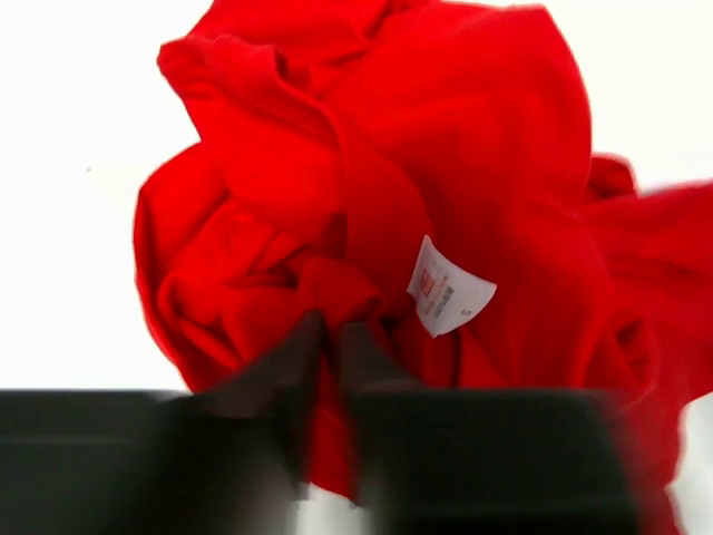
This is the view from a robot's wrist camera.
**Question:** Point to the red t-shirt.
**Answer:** column 447, row 167

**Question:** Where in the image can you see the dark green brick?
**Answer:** No dark green brick in view

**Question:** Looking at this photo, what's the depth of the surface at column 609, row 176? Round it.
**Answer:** 19 centimeters

